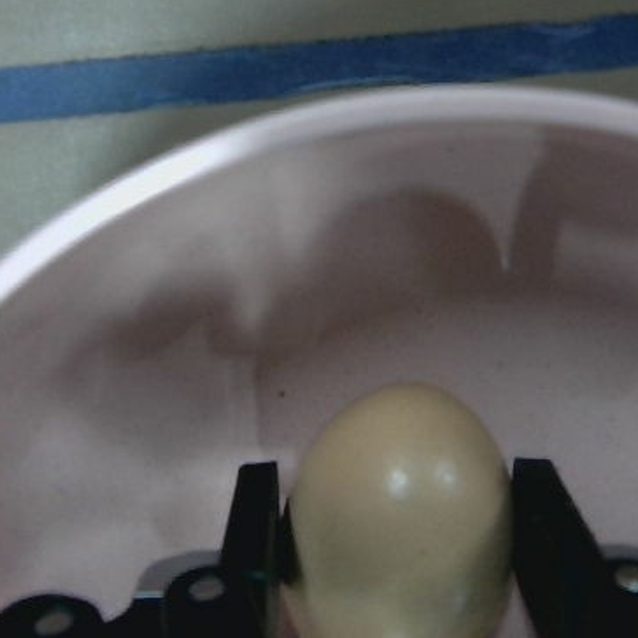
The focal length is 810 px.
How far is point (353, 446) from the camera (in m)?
0.141
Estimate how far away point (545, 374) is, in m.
0.164
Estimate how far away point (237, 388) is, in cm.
15.8
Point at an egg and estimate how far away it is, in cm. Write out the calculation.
Location: (398, 496)
Endpoints: (290, 511), (510, 511)
Size in pixels = 510 − 290 = 220 px
Physical size ≈ 3.8 cm
Depth = focal length × physical size ÷ size in pixels = 810 × 3.8 ÷ 220 = 14.0 cm
